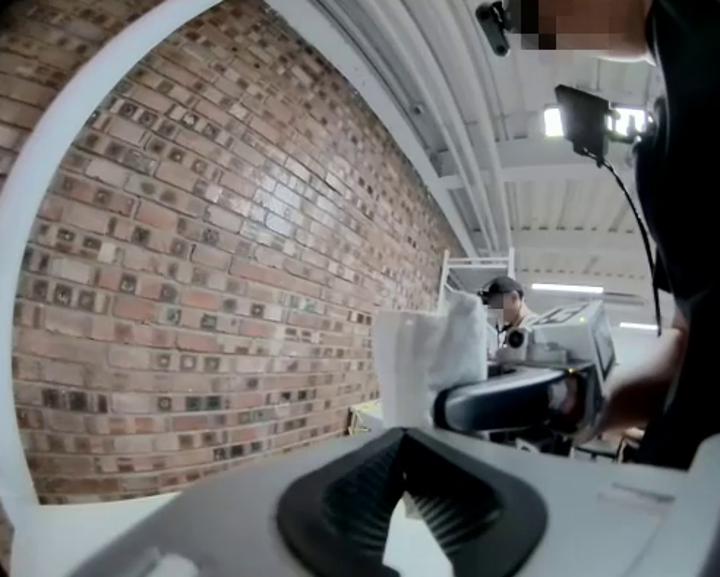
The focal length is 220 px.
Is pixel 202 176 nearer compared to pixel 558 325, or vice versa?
pixel 558 325

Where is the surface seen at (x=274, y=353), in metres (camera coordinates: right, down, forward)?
(-0.314, 0.228, 0.760)

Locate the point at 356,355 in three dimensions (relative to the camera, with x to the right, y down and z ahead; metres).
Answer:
(-0.023, 0.340, 1.096)

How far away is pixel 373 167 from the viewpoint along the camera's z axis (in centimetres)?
120.0

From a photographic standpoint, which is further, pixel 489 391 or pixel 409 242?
pixel 409 242

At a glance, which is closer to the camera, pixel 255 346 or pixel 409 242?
pixel 255 346

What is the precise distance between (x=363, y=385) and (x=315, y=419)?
34.7 cm

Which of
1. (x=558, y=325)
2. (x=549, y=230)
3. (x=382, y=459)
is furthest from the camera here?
(x=549, y=230)

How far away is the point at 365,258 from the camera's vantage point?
1.162 m

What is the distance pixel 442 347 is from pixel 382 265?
3.880ft

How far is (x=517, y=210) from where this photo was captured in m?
2.250

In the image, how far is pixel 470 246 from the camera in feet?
8.738

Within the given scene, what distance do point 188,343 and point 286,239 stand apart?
0.473m

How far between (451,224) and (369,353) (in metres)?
1.751

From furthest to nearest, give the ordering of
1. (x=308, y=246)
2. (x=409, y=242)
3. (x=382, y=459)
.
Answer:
(x=409, y=242), (x=308, y=246), (x=382, y=459)

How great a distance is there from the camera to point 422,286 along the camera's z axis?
1.687m

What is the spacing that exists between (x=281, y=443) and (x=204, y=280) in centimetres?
65.9

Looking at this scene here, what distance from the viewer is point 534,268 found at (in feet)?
10.282

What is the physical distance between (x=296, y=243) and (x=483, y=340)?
2.683ft

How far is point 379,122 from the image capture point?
48.78 inches

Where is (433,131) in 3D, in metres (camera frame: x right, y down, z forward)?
(0.629, -1.473, 1.782)

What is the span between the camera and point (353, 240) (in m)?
1.089

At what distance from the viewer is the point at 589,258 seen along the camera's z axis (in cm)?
229.3
